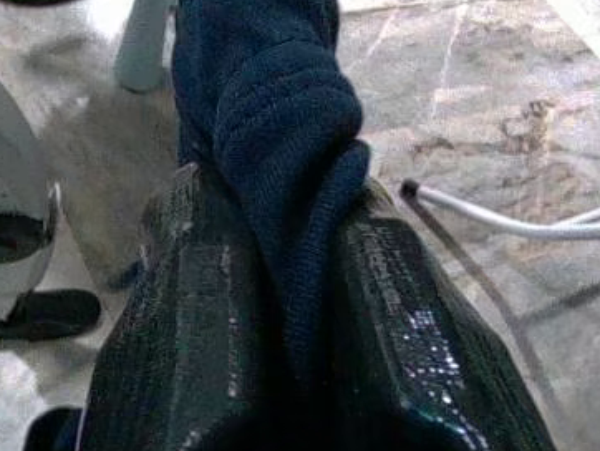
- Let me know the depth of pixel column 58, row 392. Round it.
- 88 cm
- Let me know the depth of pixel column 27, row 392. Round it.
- 87 cm
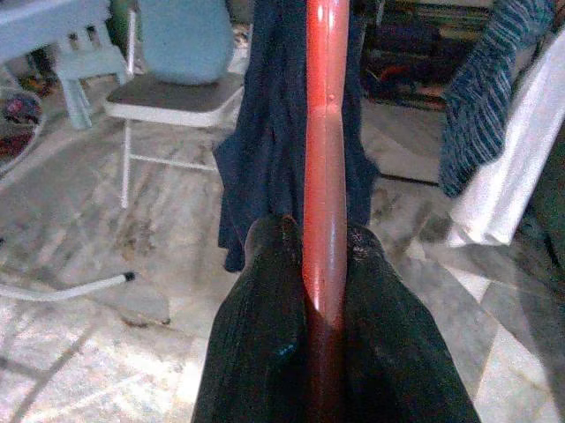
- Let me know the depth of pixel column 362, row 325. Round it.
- 6 cm
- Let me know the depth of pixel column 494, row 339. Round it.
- 95 cm
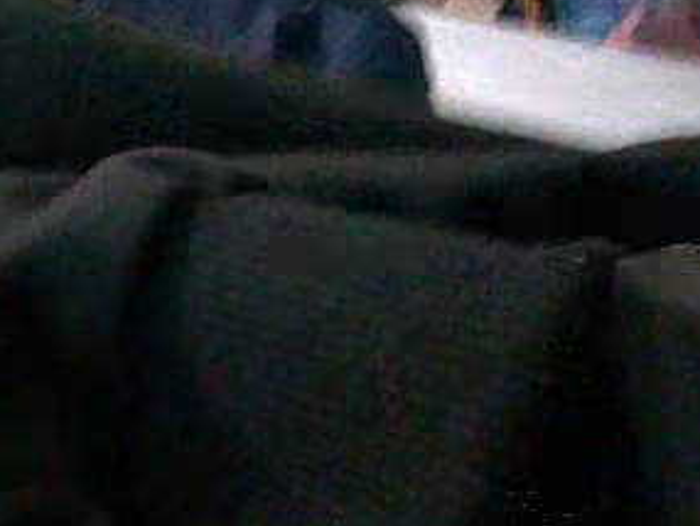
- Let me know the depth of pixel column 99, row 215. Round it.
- 10 cm
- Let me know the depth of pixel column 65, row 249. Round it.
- 10 cm
